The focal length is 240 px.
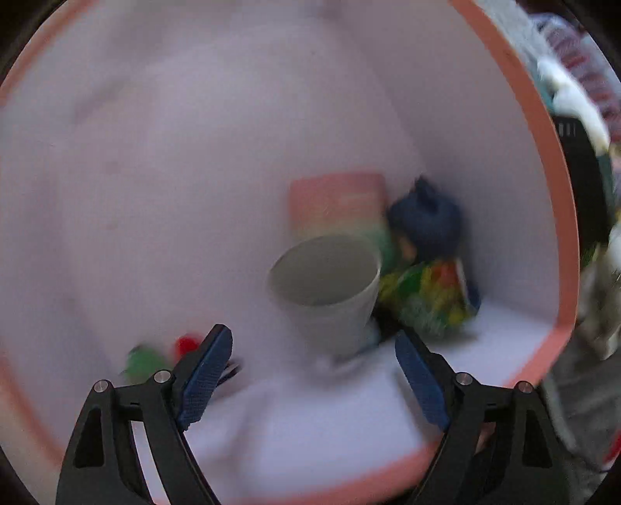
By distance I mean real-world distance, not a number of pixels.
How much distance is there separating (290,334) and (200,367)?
0.20m

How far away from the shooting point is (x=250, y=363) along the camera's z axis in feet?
0.87

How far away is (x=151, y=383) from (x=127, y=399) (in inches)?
0.46

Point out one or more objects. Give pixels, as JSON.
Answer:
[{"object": "pink-rimmed box", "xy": [558, 232]}, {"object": "pink-and-green pack", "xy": [337, 206]}, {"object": "white cup", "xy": [321, 288]}, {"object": "colourful packet", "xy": [427, 303]}]

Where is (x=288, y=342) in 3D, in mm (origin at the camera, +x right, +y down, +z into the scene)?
(-23, 99, 265)

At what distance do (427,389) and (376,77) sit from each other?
316 millimetres

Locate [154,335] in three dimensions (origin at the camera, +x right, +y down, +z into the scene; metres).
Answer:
(-0.210, 0.106, 0.261)

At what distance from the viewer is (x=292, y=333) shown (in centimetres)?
26.5

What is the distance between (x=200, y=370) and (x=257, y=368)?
0.704 feet

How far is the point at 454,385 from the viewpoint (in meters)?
0.06

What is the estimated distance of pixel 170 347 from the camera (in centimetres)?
26.4

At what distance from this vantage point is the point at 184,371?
71 mm

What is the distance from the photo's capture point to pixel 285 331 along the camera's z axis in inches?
10.38

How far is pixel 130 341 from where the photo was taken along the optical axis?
25.8 centimetres

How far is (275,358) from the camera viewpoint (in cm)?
26.5
